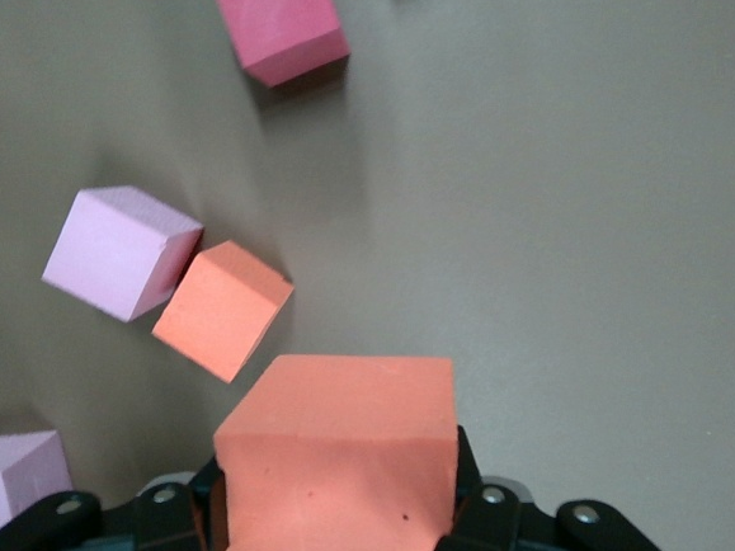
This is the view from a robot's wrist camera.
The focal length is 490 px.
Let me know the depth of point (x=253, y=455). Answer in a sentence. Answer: Point (x=253, y=455) lies at roughly 12.1 cm from the camera.
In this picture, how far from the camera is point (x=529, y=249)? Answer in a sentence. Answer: Point (x=529, y=249) has a depth from the camera of 35.1 cm.
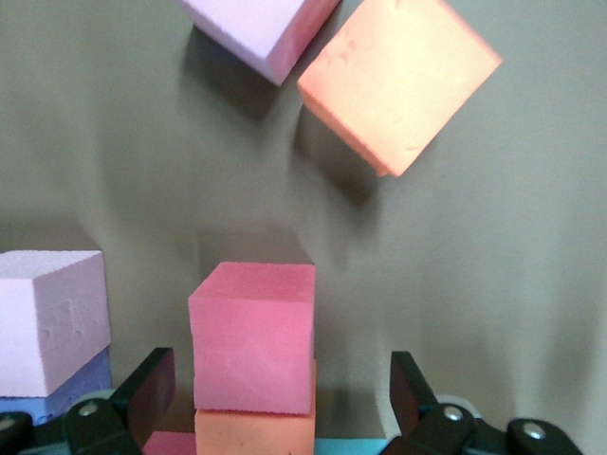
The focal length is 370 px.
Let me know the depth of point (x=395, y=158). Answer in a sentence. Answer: Point (x=395, y=158) lies at roughly 15.7 cm from the camera.
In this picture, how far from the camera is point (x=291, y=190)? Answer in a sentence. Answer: Point (x=291, y=190) has a depth from the camera of 21.9 cm.
